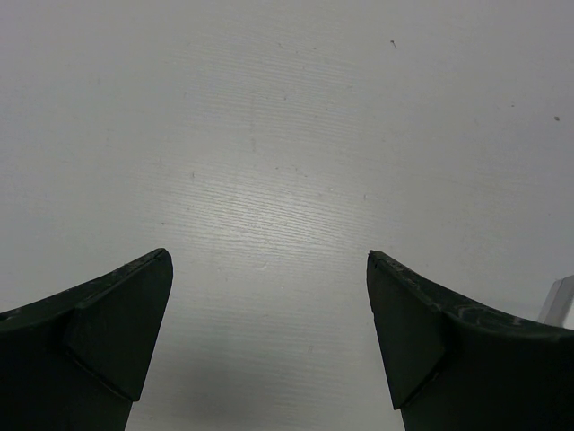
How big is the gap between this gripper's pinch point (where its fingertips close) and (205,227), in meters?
0.181

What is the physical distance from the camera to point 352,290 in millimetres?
328

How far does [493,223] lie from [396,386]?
12.28 inches

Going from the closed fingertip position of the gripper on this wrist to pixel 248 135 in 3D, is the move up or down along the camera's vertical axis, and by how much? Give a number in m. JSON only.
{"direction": "up", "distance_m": 0.097}

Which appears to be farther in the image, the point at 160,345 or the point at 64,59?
the point at 64,59

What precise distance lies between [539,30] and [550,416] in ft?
1.670

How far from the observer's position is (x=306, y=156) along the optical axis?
34.4 centimetres

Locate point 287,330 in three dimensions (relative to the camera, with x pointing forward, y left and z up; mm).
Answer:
(314, -6, -100)

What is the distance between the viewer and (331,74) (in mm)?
363

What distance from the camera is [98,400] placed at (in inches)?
3.55

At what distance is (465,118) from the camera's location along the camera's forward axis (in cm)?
37.6

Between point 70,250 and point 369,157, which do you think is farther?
point 369,157

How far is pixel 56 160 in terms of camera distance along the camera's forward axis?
12.25 inches

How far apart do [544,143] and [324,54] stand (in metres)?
0.262

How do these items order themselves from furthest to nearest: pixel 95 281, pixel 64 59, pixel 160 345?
1. pixel 64 59
2. pixel 160 345
3. pixel 95 281

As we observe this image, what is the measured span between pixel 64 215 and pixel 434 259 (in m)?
0.345

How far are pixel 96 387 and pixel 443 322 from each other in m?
0.087

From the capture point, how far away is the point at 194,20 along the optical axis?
0.352 m

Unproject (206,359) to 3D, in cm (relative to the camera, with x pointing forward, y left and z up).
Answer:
(30.0, 6.3, -12.0)

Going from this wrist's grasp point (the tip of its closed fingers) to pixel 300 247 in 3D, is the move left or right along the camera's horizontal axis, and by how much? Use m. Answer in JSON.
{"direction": "right", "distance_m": 0.024}

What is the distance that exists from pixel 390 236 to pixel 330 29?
0.745 feet

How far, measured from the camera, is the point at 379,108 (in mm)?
364

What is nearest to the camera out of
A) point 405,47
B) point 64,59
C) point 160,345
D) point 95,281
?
point 95,281

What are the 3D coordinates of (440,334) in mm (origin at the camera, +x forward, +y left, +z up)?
(81, -37, -27)

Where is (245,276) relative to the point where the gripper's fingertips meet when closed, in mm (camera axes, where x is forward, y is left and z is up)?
(168, 26, -35)

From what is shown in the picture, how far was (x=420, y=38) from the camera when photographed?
1.265ft

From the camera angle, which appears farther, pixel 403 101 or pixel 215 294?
pixel 403 101
